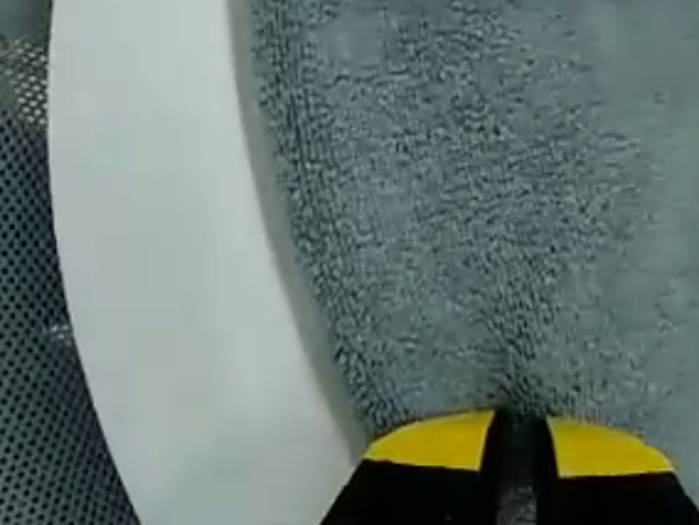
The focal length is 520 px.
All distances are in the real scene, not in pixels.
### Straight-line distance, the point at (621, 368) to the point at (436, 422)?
~4.7 centimeters.

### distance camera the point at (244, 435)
~13.3 centimeters.

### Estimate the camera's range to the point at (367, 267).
~12.2 centimeters.

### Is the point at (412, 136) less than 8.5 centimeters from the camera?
No.

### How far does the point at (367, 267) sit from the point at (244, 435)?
~5.7 centimeters.

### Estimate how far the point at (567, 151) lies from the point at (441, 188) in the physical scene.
~3.2 centimeters.

